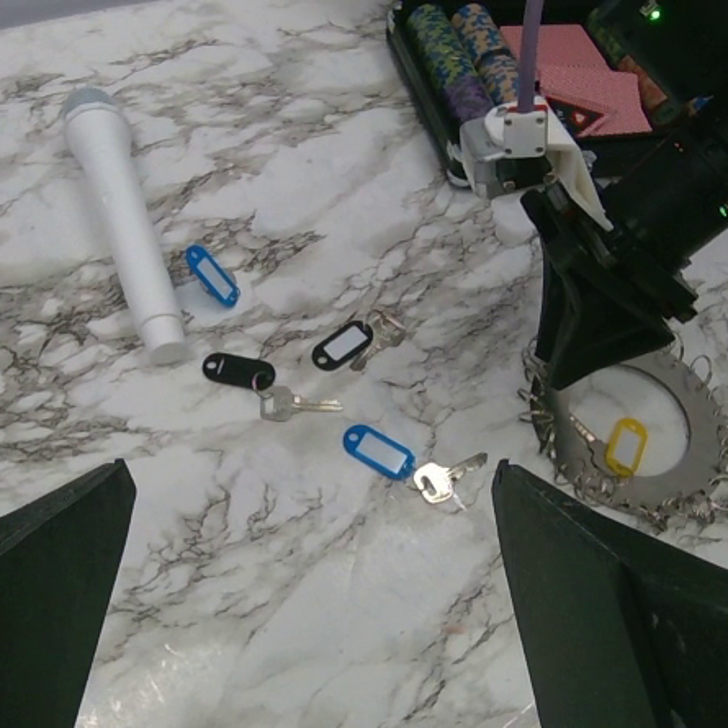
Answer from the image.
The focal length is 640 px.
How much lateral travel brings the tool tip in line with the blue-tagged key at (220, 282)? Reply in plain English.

Something like 7 centimeters to the left.

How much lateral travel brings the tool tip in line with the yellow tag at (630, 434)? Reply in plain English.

Something like 21 centimeters to the right.

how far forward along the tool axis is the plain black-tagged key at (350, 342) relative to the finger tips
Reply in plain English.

About 23 centimeters, forward only.

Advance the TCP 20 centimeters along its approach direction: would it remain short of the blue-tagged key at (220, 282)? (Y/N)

Y

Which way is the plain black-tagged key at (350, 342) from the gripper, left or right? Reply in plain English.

The answer is right.

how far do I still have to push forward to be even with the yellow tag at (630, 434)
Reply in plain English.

It's 18 centimeters.

